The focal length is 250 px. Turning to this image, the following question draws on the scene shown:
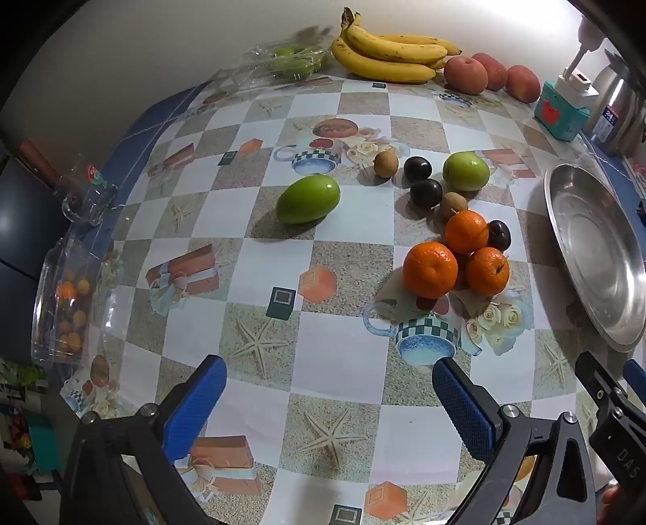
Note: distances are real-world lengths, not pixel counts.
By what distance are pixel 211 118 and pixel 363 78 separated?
9.86 inches

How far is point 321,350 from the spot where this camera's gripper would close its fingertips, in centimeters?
4.8

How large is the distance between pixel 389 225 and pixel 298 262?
8.3cm

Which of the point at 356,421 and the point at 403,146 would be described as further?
the point at 403,146

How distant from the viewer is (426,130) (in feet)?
0.772

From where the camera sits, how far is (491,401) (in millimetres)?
68

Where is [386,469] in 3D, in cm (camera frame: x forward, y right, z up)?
(13.9, 4.3, -13.4)

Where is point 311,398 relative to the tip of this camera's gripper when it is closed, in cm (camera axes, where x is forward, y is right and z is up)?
(3.6, -1.1, -4.8)

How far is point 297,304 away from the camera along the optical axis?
0.190m

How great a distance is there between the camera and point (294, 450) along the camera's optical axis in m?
0.153

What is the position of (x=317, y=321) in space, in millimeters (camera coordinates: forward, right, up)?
(184, -7, -28)

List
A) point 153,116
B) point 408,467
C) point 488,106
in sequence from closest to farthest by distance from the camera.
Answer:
point 408,467 < point 488,106 < point 153,116

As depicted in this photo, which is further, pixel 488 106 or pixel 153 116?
pixel 153 116

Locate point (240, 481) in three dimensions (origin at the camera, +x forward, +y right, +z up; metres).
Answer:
(0.145, -0.070, -0.159)

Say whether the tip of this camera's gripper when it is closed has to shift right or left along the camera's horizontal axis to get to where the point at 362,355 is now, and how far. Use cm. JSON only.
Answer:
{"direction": "right", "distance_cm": 2.5}

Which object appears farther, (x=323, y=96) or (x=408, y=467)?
(x=323, y=96)

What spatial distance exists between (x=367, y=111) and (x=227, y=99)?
0.259 m

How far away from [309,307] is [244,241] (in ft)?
0.297

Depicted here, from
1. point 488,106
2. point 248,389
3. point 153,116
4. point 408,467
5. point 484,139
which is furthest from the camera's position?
point 153,116

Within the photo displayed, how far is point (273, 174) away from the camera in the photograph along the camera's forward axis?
0.240 metres

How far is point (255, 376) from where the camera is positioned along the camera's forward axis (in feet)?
0.580

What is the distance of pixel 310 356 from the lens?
176 mm

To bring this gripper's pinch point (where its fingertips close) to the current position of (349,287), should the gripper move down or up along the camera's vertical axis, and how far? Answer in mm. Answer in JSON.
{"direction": "up", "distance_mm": 33}

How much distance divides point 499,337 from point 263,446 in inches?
8.02

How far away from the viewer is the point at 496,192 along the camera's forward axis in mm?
201

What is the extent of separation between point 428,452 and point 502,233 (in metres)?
0.183

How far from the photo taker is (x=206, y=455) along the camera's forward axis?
6.07 inches
